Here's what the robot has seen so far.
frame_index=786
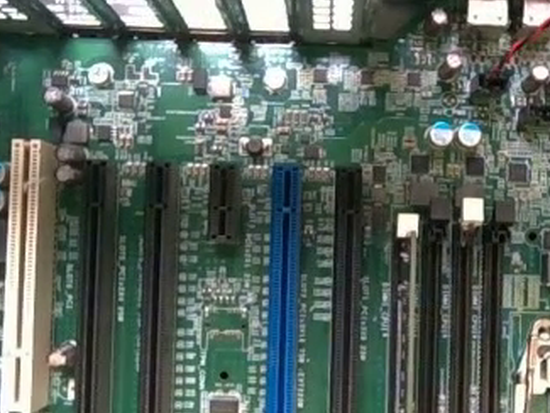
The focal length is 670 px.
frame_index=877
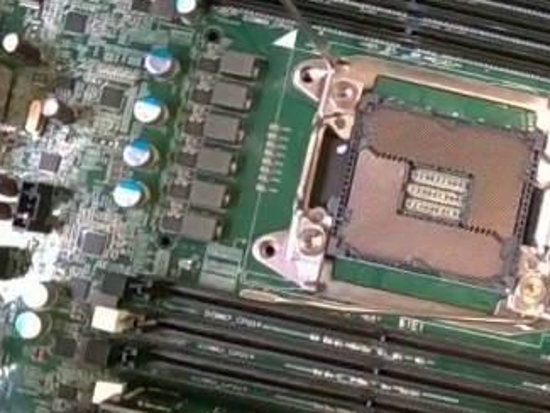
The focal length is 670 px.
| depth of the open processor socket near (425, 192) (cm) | 21 |
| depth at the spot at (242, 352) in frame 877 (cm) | 21 |
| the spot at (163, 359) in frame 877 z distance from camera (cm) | 20 |
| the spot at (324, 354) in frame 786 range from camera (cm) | 22 |
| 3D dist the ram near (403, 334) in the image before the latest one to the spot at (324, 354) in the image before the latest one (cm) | 3 |
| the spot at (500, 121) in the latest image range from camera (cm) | 21 |
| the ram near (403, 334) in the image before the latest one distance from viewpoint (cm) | 22 |
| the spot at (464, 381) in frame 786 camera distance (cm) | 21 |
